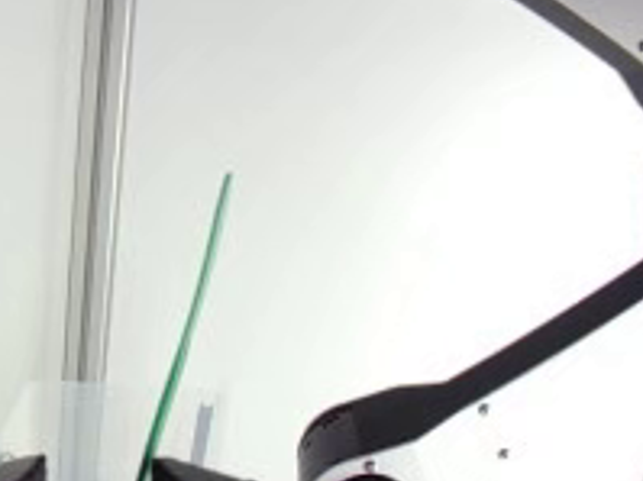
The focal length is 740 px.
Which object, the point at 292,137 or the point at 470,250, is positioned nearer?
the point at 292,137

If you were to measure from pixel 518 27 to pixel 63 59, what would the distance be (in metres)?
0.432

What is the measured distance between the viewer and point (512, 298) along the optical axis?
77.6 cm

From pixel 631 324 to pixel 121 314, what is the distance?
22.15 inches

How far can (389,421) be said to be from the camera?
12.36 inches

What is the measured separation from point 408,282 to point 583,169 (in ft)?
0.728

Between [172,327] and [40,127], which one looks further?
[172,327]

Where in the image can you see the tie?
(189,317)

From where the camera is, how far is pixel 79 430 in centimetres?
63.0

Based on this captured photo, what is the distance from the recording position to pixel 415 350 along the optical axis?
0.788 m

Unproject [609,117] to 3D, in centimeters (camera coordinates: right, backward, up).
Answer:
(30.7, -72.3, 12.6)

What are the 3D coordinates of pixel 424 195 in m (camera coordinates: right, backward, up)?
(0.105, -0.736, 0.045)

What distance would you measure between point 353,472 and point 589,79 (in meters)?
0.556

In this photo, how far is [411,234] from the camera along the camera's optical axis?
29.43 inches

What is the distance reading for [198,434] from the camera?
25.35 inches

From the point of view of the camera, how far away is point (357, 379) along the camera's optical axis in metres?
0.795

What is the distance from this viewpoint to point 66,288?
0.699 metres

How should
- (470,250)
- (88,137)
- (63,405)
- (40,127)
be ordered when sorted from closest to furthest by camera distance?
(40,127) < (63,405) < (88,137) < (470,250)
